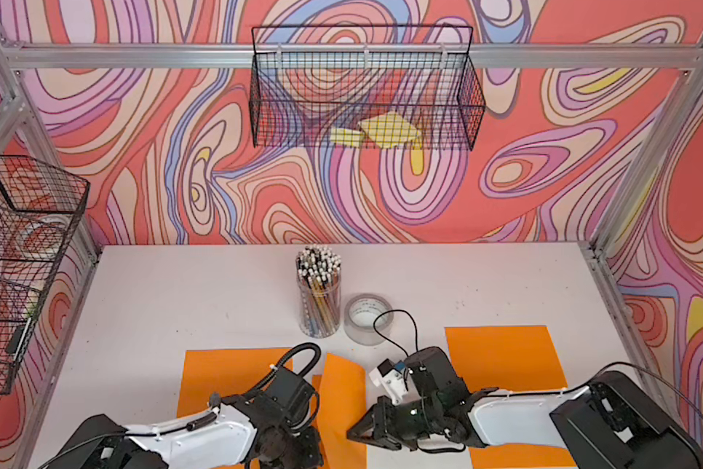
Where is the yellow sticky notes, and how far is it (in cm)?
(388, 128), 93.1 cm
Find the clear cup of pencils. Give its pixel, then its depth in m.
(318, 268), 0.947 m
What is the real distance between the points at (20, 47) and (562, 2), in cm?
89.8
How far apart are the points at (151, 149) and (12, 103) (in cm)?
24.7
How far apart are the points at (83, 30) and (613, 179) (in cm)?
107.6
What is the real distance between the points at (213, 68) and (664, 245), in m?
0.925
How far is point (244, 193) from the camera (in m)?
1.168
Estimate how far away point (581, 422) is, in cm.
51.7
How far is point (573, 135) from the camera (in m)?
1.063
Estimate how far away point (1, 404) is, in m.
0.928
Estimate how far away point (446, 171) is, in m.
1.127
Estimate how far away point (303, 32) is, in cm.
91.5
